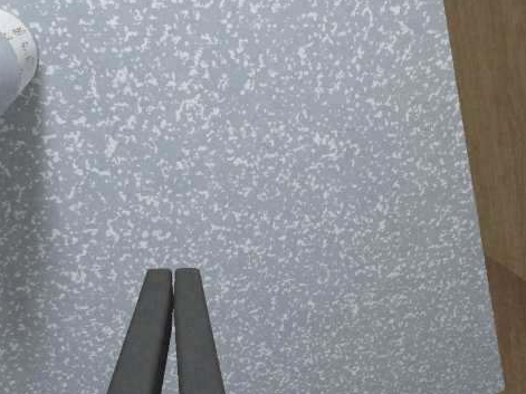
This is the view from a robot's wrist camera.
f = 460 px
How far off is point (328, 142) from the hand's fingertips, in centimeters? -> approx 30.6cm
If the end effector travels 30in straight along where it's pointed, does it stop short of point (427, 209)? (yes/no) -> No
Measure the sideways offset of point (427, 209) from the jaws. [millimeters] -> For point (427, 209): 244mm right.
